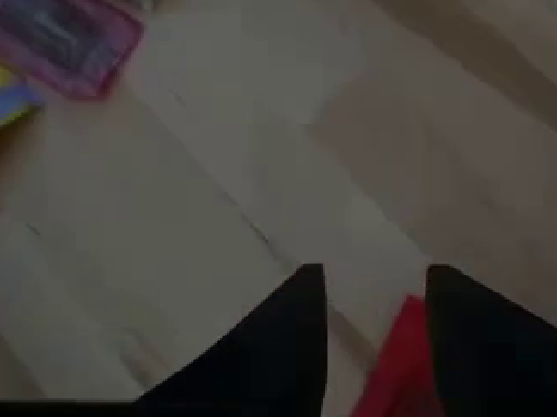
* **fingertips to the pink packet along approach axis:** 207 millimetres.
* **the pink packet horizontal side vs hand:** Left.
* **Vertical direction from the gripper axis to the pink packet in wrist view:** Up.
